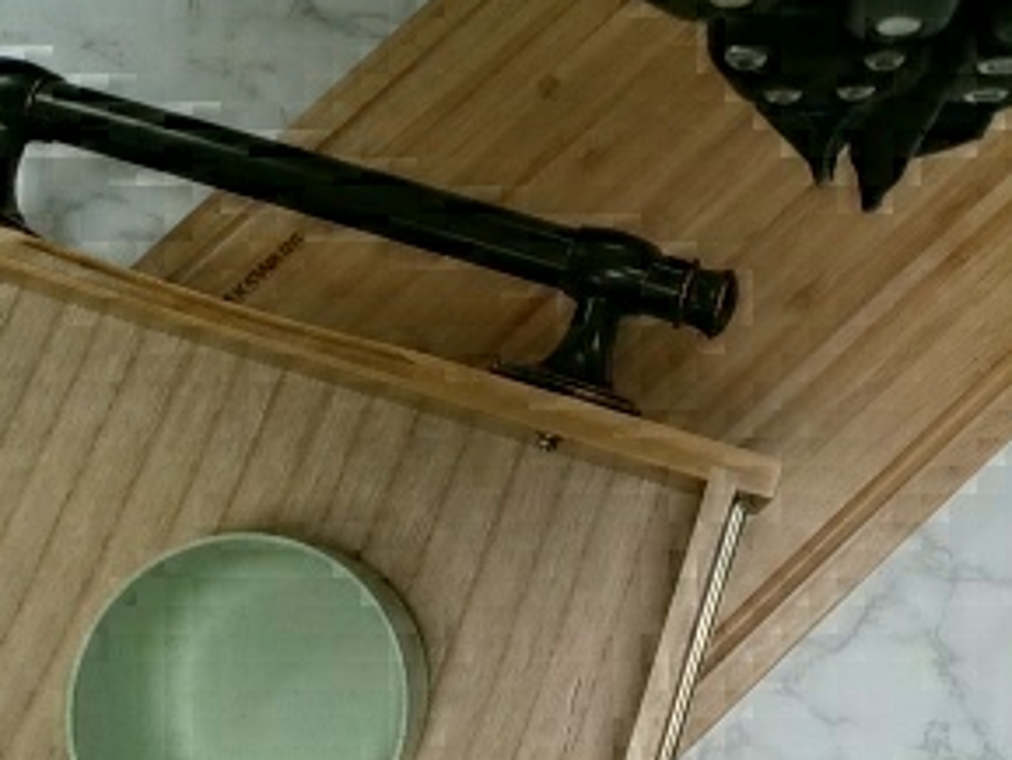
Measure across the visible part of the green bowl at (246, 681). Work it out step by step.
Physical span ≈ 11.7 cm
Opposite edges: (75, 667), (421, 667)
Apparent span = 421 - 75 = 346 px
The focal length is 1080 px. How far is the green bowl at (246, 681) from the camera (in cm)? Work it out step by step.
Depth = focal length × physical span / apparent span = 1080 × 11.7 / 346 = 36.5 cm
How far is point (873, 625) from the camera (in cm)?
42.0
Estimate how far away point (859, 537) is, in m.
0.416
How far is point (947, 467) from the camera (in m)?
0.420
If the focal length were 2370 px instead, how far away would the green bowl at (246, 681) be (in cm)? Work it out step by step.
Depth = focal length × physical span / apparent span = 2370 × 11.7 / 346 = 80.1 cm
